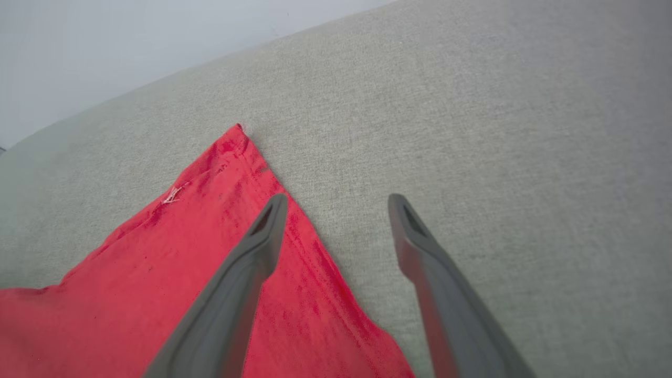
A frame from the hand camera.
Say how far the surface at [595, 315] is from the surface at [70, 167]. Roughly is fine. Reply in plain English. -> It comes to 20in.
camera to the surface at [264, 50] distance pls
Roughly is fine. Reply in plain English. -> It's about 13in away.
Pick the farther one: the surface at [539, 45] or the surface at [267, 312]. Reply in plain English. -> the surface at [539, 45]
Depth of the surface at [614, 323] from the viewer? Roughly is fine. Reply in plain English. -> Around 4in.
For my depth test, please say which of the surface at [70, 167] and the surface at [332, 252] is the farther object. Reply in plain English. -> It's the surface at [70, 167].
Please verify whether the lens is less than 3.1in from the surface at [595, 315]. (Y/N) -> N
